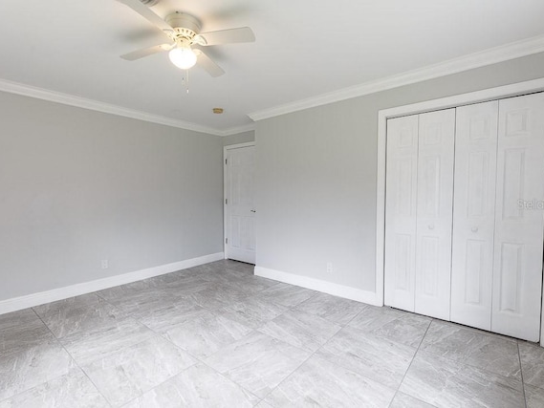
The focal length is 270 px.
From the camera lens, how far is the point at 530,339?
230cm

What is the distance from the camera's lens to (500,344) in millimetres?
2286

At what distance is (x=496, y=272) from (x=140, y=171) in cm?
429

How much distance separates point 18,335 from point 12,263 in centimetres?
90

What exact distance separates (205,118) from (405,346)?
3.82 meters

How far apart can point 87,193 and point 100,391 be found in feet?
8.18

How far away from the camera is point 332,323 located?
265 cm

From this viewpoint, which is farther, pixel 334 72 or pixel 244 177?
pixel 244 177

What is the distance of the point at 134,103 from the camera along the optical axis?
11.5 ft

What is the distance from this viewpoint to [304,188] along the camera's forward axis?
11.8 feet

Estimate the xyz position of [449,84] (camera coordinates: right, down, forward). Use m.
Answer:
(1.65, -1.11, 2.56)

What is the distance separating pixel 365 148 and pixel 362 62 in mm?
913

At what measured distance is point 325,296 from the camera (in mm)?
3305

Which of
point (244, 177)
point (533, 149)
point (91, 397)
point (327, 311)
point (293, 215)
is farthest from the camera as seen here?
point (244, 177)

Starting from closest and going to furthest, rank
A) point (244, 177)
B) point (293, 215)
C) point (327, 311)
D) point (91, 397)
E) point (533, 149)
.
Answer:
1. point (91, 397)
2. point (533, 149)
3. point (327, 311)
4. point (293, 215)
5. point (244, 177)

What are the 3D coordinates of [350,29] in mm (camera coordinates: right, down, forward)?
(566, -1269, 1979)

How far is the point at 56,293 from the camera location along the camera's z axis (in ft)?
10.3

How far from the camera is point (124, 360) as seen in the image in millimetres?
2029

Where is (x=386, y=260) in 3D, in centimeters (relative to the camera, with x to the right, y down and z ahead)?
(125, 62, 300)

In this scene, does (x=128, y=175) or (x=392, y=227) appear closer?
(x=392, y=227)

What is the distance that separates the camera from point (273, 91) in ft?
10.3

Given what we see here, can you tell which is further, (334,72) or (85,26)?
(334,72)

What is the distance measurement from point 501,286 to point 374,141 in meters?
1.75
